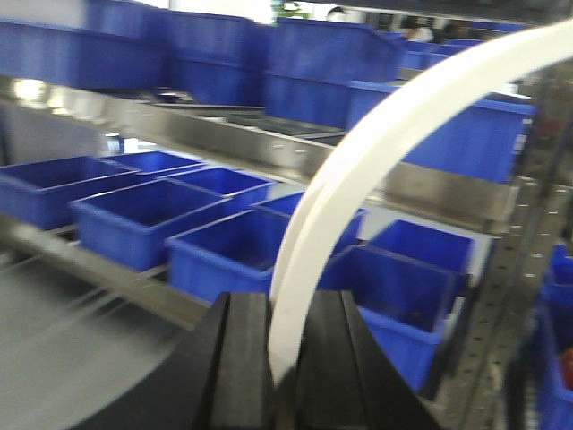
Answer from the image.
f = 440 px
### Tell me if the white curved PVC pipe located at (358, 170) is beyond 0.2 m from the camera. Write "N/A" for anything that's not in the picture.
no

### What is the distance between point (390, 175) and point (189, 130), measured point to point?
roughly 0.536 m

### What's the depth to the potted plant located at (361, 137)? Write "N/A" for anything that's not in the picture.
N/A

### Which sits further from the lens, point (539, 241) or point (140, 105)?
point (140, 105)

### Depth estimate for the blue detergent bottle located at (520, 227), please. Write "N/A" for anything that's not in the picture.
N/A

